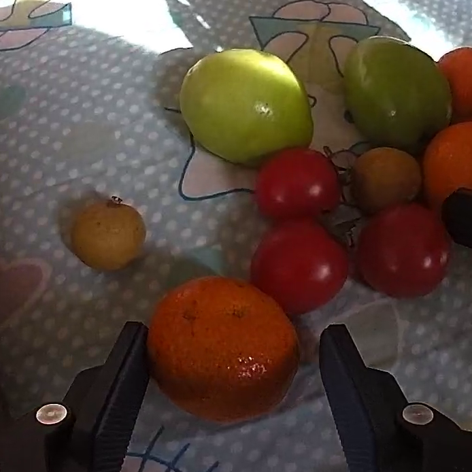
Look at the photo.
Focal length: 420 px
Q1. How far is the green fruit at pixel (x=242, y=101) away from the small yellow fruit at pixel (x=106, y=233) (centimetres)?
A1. 6.0

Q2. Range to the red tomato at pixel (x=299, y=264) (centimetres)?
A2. 11.9

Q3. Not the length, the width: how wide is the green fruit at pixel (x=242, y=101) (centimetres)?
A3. 4.1

